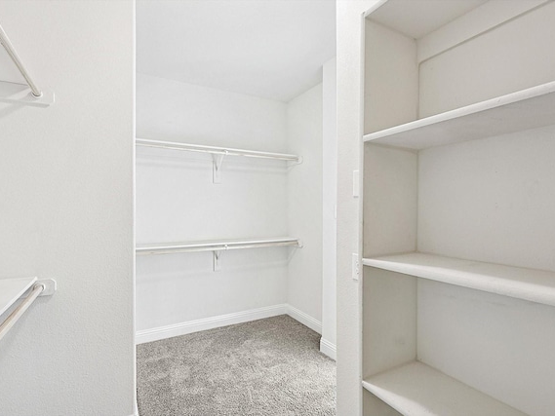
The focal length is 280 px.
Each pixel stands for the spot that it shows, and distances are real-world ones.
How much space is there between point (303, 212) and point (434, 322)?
213 cm

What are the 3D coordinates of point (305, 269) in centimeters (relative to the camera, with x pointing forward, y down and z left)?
(310, 67, -30)

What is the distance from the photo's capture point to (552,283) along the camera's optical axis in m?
0.65

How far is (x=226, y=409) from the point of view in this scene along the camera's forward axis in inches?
69.4

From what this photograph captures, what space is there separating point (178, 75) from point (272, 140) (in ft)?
3.87

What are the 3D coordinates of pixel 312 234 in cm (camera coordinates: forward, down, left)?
(299, 28, -37)

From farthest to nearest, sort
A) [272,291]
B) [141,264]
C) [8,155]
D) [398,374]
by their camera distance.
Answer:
[272,291] > [141,264] > [8,155] > [398,374]

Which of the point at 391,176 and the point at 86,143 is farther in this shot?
the point at 86,143

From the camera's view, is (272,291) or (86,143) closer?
(86,143)

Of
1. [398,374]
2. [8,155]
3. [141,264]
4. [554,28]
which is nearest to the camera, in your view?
[554,28]

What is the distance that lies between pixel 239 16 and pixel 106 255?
1.70 meters

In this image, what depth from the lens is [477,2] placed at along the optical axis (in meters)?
0.92

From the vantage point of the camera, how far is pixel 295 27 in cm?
201

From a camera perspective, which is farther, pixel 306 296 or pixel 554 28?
pixel 306 296

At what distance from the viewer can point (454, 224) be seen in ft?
3.30

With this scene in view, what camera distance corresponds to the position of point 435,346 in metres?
1.03

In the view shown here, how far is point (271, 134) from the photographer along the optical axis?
3.28 metres

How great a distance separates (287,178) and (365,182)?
246cm

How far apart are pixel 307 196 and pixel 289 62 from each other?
4.28 feet

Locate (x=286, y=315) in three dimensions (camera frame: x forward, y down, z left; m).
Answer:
(3.33, 1.26, -0.10)

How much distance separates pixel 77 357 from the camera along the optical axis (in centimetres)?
138

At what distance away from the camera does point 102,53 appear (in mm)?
1421

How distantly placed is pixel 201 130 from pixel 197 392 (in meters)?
2.31
